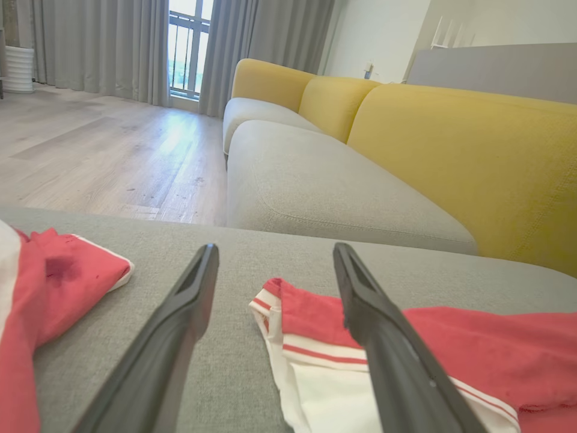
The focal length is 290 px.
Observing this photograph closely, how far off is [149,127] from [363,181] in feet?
6.710

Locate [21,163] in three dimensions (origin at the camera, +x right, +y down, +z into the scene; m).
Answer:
(-1.176, -0.238, 1.215)

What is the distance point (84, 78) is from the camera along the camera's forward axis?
2.992m

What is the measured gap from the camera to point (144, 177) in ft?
4.577

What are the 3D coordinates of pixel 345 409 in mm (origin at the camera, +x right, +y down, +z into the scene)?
(34, 113, 167)

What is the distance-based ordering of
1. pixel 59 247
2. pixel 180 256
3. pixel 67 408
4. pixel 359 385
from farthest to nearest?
pixel 180 256 → pixel 59 247 → pixel 359 385 → pixel 67 408

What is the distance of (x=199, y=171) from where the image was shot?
1.669 m

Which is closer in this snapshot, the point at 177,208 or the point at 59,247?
the point at 59,247

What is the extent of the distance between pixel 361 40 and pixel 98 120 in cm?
213.9

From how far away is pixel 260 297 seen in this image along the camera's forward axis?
226mm

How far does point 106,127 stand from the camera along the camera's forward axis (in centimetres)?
200.7

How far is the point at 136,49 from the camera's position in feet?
9.840

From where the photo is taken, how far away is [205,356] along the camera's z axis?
0.193m

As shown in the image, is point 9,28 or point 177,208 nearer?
point 177,208

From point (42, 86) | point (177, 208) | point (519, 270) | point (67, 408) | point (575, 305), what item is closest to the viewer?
point (67, 408)

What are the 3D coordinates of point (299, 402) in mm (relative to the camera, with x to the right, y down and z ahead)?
(7, 114, 173)

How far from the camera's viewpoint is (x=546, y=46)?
98.6cm

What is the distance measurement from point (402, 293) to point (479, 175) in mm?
644

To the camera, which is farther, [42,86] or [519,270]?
[42,86]

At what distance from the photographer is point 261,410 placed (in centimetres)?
17.0

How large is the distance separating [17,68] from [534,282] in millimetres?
3404

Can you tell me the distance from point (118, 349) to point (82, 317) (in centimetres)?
4.2

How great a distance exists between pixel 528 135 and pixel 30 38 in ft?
12.584
